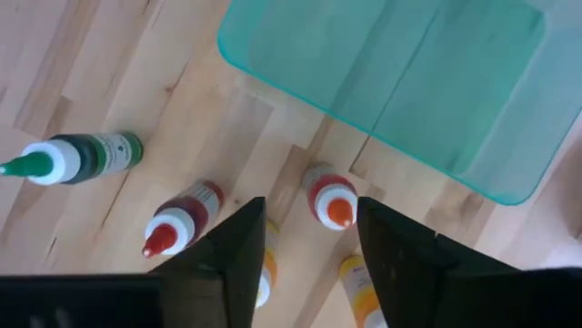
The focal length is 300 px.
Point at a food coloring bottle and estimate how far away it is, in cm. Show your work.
Pixel: (71, 158)
Edges: (70, 134), (72, 183)
Size in pixels = sqrt((72 - 70)^2 + (183 - 134)^2) = 49 px
True size ≈ 3.3 cm
Depth = focal length * true size / size in pixels = 300 * 3.3 / 49 = 20.2 cm
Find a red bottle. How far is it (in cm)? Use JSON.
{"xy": [178, 222], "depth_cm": 18.5}
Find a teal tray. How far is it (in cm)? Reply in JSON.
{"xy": [449, 74], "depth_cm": 26.8}
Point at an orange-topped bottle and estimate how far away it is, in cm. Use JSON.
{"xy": [332, 196], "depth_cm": 18.2}
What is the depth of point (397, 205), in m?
0.282
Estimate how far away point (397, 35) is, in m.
0.264
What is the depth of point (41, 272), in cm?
28.5
